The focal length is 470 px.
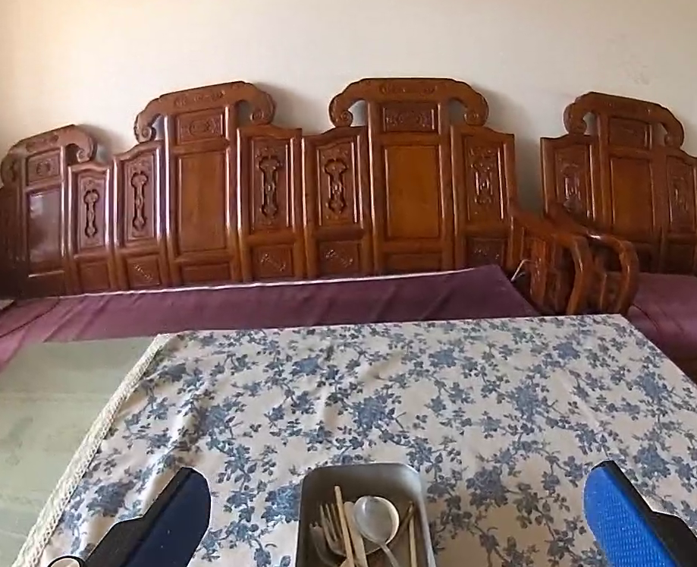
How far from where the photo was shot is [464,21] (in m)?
1.400

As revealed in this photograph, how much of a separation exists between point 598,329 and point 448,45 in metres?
1.102

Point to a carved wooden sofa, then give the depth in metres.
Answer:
[286,217], 1.530 metres

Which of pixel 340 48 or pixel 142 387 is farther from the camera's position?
pixel 340 48

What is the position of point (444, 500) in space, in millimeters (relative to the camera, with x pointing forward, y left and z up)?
(472, -104, -241)

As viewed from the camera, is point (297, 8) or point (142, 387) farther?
point (297, 8)

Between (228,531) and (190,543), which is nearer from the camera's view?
(190,543)

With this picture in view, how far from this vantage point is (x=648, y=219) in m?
1.455

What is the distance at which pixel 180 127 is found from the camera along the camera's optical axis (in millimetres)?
1503

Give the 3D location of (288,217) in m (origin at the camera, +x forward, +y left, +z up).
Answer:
(1.530, 0.199, 0.219)

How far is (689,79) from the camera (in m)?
1.362

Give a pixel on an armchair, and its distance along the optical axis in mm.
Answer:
[665, 247], 1456 mm

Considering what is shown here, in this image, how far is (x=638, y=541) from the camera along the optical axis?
7.3 centimetres

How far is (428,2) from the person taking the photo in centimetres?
138.7

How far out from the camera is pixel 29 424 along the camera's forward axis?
633mm

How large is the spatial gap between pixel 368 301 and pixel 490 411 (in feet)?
2.343

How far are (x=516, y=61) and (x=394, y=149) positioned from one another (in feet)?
1.807

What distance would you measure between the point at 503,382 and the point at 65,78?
1861 millimetres

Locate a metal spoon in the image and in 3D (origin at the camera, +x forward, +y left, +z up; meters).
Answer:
[378,518], at (0.424, -0.027, -0.234)

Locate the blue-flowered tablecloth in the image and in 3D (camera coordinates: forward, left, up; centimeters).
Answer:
[475,414], at (61.7, -17.7, -18.3)

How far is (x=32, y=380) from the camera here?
0.769 meters
